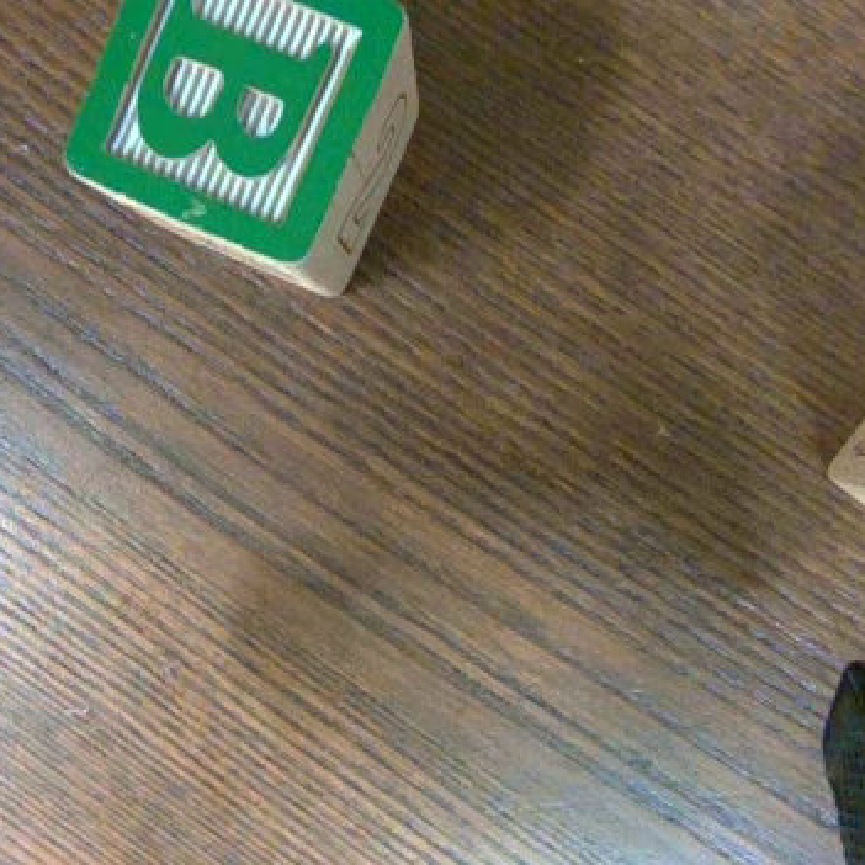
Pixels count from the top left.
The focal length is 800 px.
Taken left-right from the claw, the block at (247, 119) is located 1.5 centimeters left.
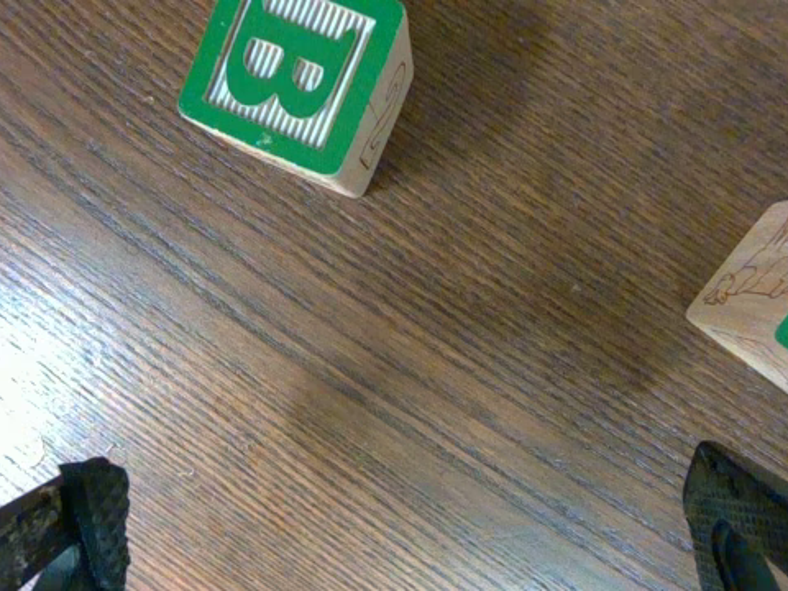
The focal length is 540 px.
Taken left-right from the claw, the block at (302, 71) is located 1.4 centimeters left.
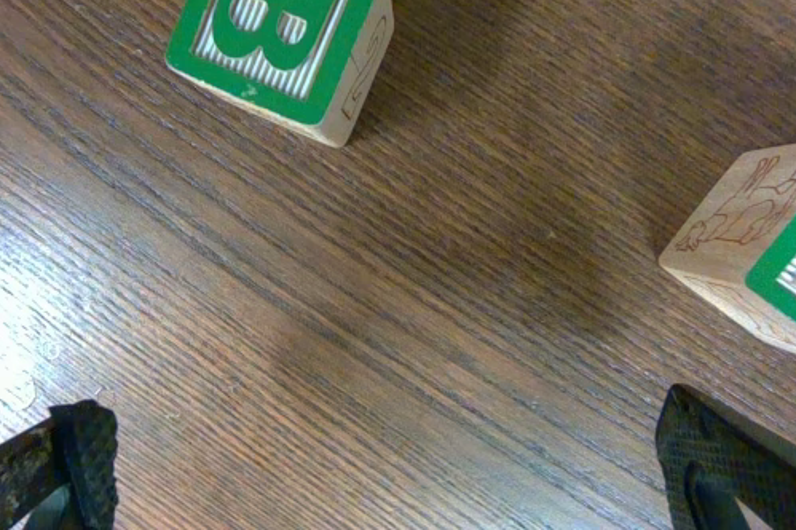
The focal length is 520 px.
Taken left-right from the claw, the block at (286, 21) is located 1.4 centimeters left.
